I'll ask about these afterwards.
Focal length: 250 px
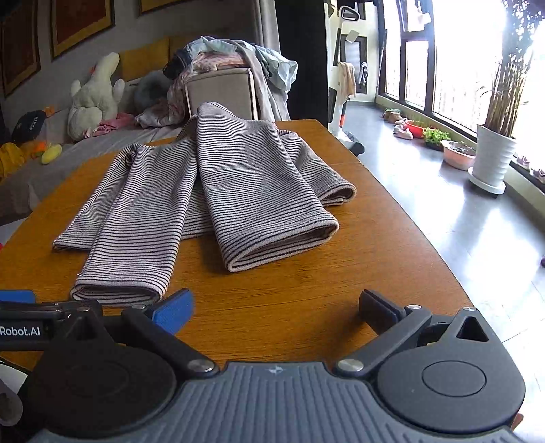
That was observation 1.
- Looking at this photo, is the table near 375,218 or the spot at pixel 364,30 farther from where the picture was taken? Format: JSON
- {"answer": "spot at pixel 364,30"}
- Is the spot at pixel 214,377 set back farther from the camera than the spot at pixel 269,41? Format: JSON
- {"answer": false}
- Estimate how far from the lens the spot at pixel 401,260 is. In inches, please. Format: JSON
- {"answer_in": 7.1}
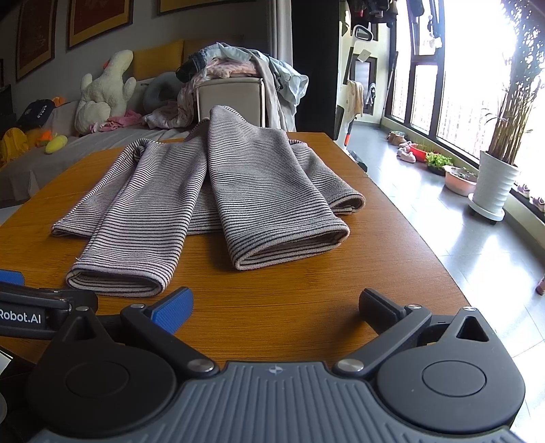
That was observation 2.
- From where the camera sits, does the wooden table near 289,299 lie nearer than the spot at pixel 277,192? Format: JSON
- {"answer": true}
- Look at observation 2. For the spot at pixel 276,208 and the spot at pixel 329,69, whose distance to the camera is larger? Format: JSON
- {"answer": "spot at pixel 329,69"}
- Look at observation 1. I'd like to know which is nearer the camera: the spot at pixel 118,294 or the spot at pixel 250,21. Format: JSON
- {"answer": "spot at pixel 118,294"}
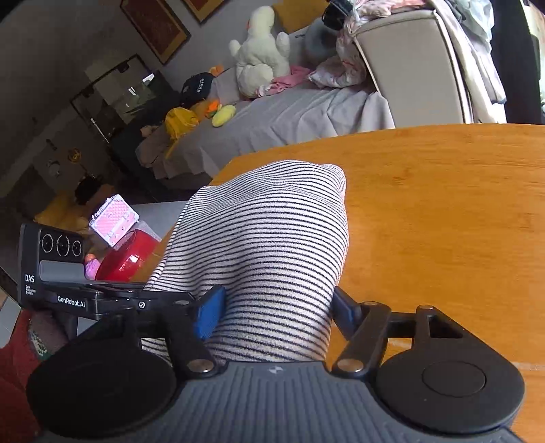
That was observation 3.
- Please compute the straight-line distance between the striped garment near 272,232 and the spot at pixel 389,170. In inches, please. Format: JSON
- {"answer_in": 7.0}
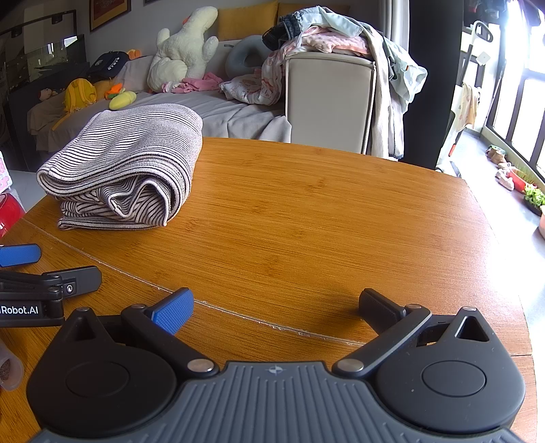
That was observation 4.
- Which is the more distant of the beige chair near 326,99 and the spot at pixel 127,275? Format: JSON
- {"answer": "beige chair near 326,99"}
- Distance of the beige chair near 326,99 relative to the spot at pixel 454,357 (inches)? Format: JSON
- {"answer_in": 27.4}
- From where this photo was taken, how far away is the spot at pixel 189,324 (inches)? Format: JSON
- {"answer_in": 5.7}
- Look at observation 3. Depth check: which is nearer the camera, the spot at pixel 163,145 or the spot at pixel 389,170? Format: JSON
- {"answer": "spot at pixel 389,170"}
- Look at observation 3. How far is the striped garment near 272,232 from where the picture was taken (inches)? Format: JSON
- {"answer_in": 5.5}
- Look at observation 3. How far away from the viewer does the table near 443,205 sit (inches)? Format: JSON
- {"answer_in": 7.2}
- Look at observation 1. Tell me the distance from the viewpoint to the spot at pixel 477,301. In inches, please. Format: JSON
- {"answer_in": 28.5}
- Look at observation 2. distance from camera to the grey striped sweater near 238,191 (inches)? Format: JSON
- {"answer_in": 9.9}
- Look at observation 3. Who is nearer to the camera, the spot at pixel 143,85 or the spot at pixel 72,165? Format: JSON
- {"answer": "spot at pixel 143,85"}
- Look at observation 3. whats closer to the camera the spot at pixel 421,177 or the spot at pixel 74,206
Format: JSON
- {"answer": "spot at pixel 421,177"}
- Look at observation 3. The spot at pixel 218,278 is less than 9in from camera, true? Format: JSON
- {"answer": true}
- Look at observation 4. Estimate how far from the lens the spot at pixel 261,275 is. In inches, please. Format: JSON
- {"answer_in": 6.9}
